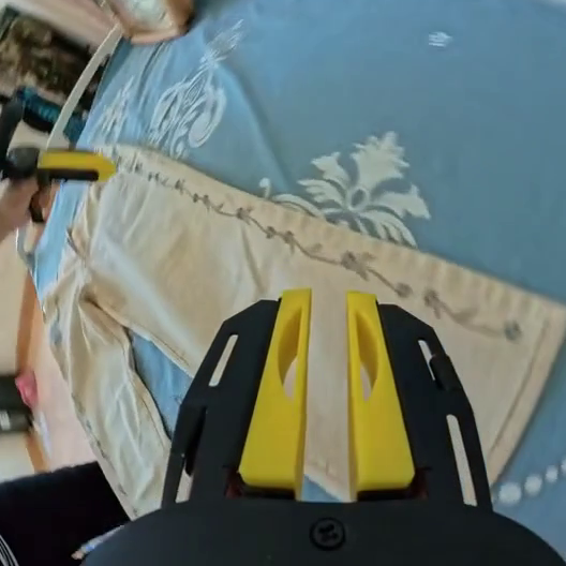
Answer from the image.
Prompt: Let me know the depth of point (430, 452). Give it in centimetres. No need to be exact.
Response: 6 centimetres

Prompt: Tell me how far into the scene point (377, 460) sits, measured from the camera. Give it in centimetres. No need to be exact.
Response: 6 centimetres

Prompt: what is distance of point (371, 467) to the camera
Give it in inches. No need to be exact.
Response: 2 inches

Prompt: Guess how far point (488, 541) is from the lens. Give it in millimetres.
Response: 33 millimetres

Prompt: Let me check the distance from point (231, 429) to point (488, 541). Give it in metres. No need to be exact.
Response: 0.06 metres

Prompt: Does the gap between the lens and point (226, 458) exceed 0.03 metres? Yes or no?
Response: yes

